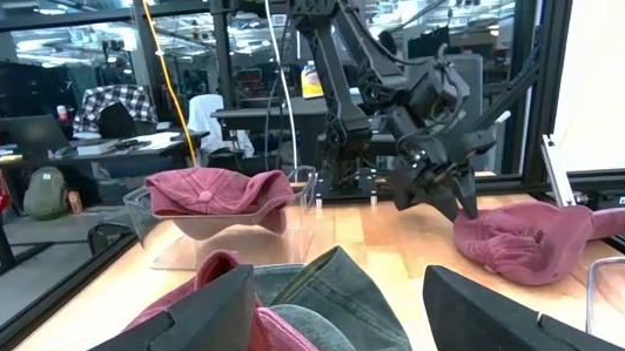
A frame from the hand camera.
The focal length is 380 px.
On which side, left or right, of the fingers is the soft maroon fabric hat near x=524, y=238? right
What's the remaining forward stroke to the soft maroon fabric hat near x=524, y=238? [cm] 32.9 cm
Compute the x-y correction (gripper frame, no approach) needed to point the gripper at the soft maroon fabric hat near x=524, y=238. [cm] 25.3 cm right / 12.9 cm down
